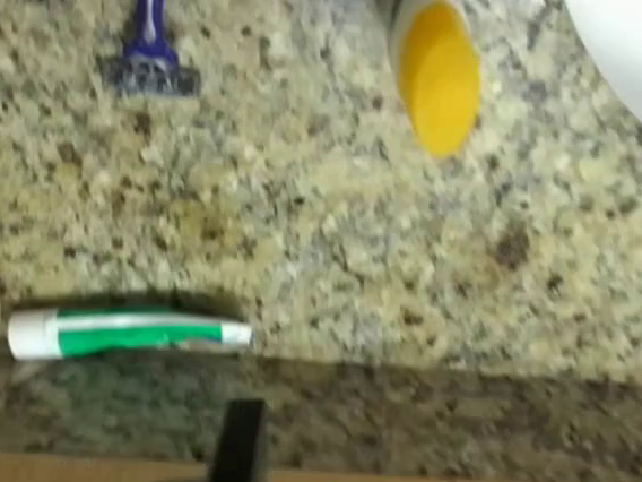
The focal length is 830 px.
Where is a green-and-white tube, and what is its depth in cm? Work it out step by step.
Position in the image: (130, 333)
Edges: (7, 336), (247, 322)
Size in pixels = √((247 - 7)² + (336 - 322)²) = 240 px
True size ≈ 11.6 cm
Distance from the camera = focal length · true size / size in pixels = 830 · 11.6 / 240 = 40.1 cm
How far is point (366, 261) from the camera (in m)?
0.41
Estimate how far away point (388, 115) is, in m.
0.36
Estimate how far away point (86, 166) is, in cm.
37.3
